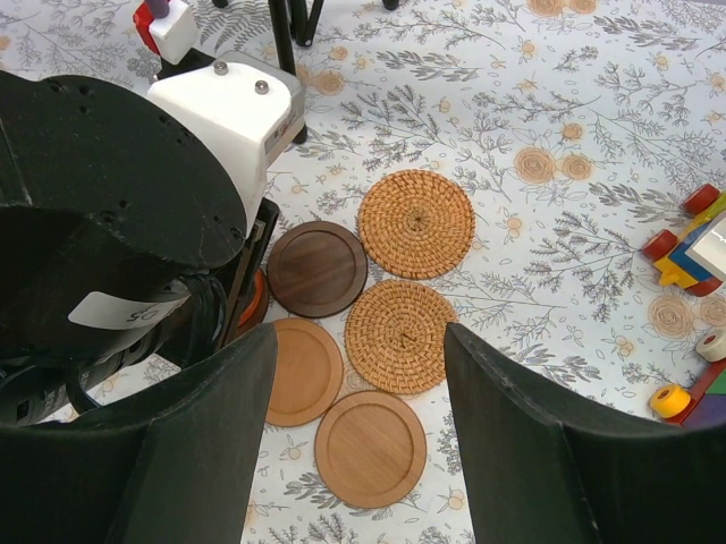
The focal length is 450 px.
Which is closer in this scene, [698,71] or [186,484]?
[186,484]

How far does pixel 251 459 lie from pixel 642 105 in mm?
502

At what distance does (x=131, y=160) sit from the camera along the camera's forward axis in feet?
0.37

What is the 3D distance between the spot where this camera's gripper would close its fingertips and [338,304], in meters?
0.24

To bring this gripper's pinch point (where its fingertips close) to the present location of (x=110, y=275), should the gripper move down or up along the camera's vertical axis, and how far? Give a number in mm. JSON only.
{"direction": "up", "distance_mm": 19}

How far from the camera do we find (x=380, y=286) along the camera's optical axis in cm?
39.3

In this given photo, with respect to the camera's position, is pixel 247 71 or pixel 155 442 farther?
pixel 247 71

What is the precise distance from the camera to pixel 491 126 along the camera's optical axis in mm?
441

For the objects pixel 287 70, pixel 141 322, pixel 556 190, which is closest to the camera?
pixel 141 322

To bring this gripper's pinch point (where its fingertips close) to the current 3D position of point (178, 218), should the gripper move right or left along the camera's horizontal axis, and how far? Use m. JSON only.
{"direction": "left", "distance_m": 0.048}

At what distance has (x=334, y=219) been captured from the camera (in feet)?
1.37

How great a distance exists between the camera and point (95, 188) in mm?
100

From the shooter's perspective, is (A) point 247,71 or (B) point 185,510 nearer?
(B) point 185,510

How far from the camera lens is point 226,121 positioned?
0.17m

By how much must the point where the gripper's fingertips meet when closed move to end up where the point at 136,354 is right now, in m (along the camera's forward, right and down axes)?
(0.027, -0.089, 0.012)

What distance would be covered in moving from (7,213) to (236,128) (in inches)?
4.01

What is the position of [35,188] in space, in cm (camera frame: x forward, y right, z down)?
(8.8, -6.5, -1.8)

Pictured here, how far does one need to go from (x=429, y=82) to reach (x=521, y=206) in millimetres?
161

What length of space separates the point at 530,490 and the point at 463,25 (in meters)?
0.51

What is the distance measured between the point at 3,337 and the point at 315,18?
0.42 m

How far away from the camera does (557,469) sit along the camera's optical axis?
0.06 meters

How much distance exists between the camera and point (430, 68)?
1.511 feet

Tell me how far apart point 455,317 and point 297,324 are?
0.14 meters

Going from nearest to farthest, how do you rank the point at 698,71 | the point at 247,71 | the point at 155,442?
the point at 155,442, the point at 247,71, the point at 698,71

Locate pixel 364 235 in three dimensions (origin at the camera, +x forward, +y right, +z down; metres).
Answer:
(0.407, 0.001, -0.038)

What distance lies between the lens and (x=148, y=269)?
108 millimetres

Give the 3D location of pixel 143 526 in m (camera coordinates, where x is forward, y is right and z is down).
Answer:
(0.066, -0.033, 0.038)
